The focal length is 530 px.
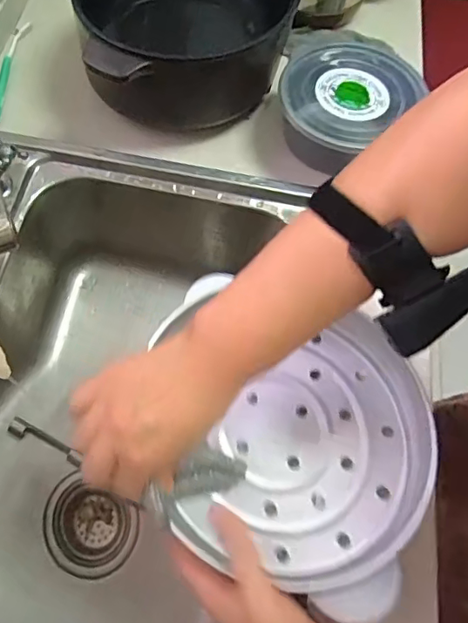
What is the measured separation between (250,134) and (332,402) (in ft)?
1.022

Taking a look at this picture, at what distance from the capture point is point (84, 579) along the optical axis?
0.639 meters

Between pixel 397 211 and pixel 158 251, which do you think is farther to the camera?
pixel 158 251

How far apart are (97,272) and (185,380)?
1.336 feet

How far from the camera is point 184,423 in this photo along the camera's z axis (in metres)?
0.382

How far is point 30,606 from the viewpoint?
2.010ft

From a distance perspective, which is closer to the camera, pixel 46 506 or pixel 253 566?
pixel 253 566

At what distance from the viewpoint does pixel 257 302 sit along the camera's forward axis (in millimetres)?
365

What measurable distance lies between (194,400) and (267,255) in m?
0.111

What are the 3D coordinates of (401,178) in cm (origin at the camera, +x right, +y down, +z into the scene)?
(9.0, -7.8, 31.5)

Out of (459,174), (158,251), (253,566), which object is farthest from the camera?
(158,251)

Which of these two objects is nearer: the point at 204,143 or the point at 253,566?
the point at 253,566

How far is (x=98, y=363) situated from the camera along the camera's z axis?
2.354ft

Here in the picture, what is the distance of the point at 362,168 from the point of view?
339 mm

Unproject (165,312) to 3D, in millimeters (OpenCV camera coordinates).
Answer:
(-102, -4, 757)

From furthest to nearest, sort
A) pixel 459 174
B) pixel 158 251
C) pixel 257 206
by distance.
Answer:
pixel 158 251 > pixel 257 206 > pixel 459 174

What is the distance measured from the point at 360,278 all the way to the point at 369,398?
19.4 centimetres

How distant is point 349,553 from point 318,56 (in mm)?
472

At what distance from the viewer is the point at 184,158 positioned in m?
0.616

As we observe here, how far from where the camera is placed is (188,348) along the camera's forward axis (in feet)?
1.246

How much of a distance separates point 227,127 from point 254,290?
1.076 feet

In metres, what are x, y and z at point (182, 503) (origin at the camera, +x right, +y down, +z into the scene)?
(-0.049, 0.155, 0.484)

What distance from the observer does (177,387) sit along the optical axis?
38.0 cm
